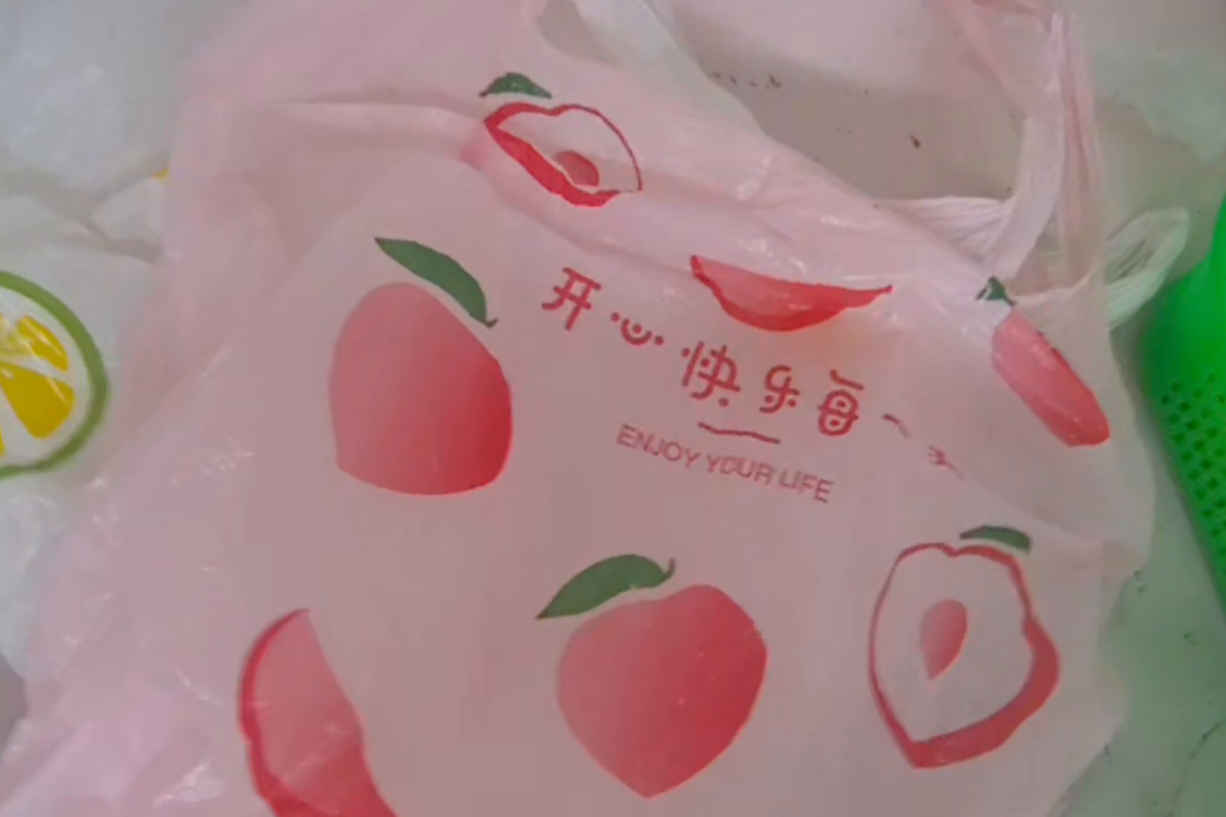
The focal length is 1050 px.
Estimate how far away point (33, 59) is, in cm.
28.9
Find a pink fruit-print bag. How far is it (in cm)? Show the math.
Location: (619, 504)
Endpoints: (157, 277), (1147, 531)
Span in the image = sqrt((1147 - 157)^2 + (531 - 277)^2) = 1022 px
Actual span: about 29.9 cm
Depth = focal length * actual span / span in the image = 1050 * 29.9 / 1022 = 30.7 cm
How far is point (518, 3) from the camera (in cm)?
31.2
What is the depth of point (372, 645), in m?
0.260
